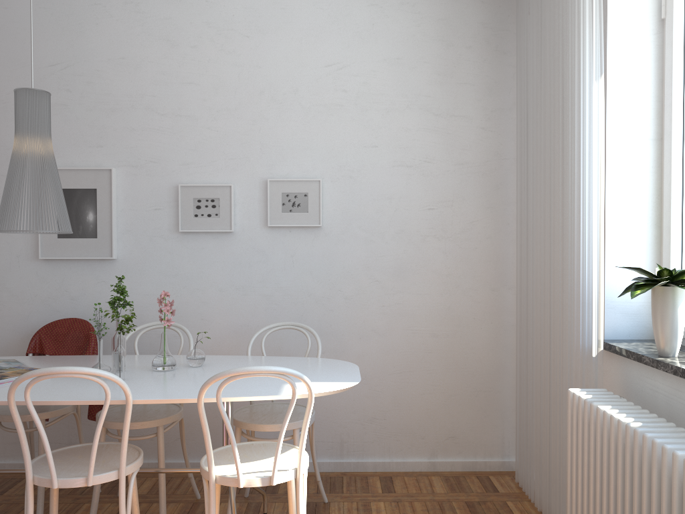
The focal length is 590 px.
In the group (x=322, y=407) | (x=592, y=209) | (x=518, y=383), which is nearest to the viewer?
(x=592, y=209)

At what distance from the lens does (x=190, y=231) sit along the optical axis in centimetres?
346

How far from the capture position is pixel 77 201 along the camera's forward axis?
11.2ft

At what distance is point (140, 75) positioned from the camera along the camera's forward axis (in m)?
3.44

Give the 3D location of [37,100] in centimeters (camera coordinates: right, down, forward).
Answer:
(-124, -68, 242)

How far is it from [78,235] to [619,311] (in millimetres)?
2850

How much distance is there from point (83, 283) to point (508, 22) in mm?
2907

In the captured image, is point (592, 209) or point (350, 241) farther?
point (350, 241)

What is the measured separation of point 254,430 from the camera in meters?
2.67

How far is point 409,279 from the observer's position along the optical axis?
3483 mm

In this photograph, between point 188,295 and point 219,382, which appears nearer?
point 219,382

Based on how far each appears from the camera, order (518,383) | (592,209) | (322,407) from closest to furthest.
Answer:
(592,209)
(518,383)
(322,407)

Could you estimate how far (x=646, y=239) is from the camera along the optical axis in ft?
7.84

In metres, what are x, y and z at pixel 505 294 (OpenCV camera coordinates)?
(0.96, 0.16, 3.49)

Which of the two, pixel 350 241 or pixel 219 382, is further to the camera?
pixel 350 241

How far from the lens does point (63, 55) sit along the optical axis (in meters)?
3.43

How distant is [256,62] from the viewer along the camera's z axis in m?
3.45

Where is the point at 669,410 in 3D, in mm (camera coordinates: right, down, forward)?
(1062, 465, 1928)

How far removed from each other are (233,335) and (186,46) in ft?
5.59

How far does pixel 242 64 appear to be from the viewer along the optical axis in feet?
11.3

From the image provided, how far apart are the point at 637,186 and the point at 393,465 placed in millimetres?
2057

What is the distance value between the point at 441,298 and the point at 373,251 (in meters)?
0.48

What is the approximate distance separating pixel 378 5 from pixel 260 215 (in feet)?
4.58
